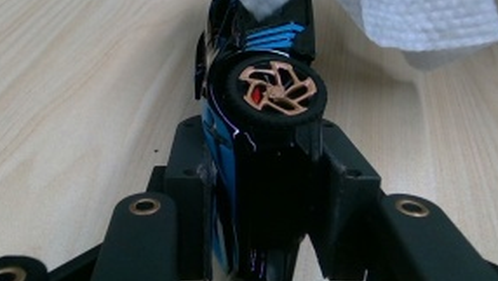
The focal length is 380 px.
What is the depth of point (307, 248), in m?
0.11
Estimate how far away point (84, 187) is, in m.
0.14
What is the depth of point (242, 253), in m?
0.08
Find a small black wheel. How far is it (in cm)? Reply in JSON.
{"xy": [275, 89], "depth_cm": 7.2}
